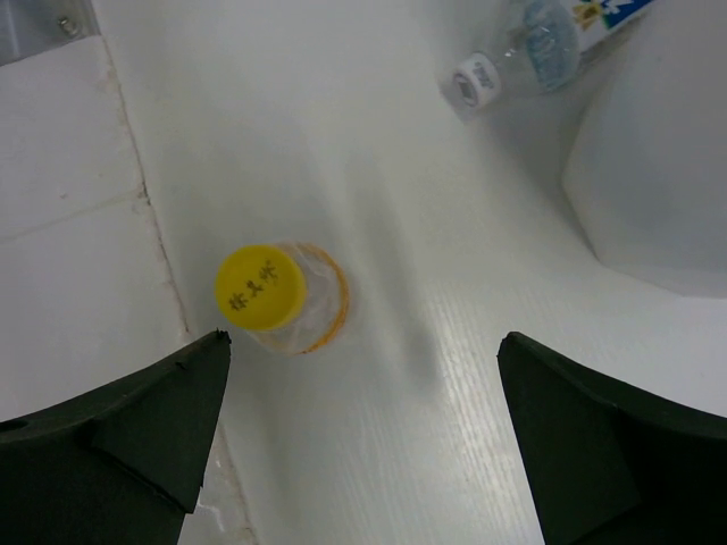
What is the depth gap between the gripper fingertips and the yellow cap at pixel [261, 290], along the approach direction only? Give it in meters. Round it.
0.02 m
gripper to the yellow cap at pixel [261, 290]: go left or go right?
Left
